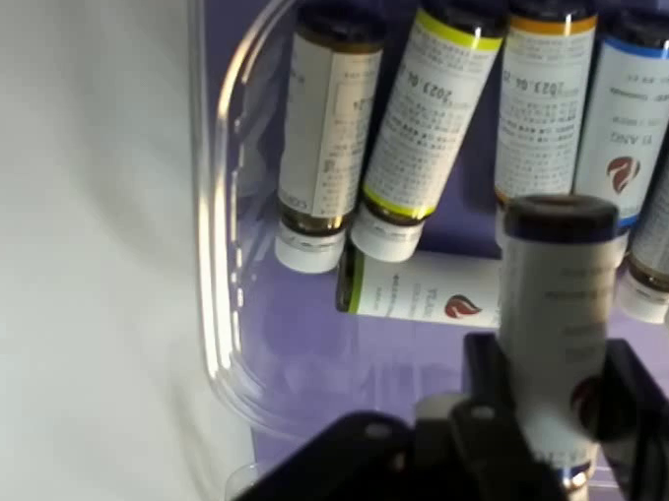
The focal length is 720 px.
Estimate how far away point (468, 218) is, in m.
0.241
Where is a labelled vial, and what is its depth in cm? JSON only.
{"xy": [559, 320], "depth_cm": 14.9}
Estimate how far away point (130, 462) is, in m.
0.310
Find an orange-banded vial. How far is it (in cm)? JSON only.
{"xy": [547, 103], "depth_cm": 20.1}
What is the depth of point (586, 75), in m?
0.204
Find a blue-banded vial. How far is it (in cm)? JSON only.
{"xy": [633, 117], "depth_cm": 20.4}
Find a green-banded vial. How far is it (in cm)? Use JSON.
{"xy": [427, 288], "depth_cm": 24.4}
